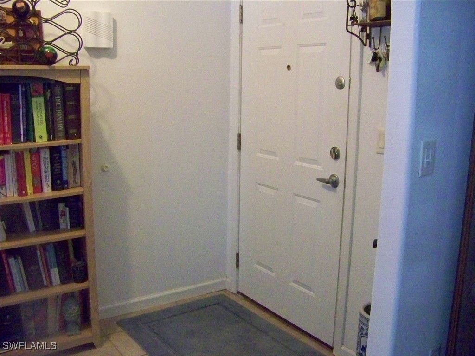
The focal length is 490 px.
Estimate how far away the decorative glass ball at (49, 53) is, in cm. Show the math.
Opposite edges: (48, 44), (48, 65)
Real span ≈ 9.8 cm
Apparent span = 65 − 44 = 21 px
Distance = focal length × real span / apparent span = 490 × 9.8 / 21 = 228.7 cm
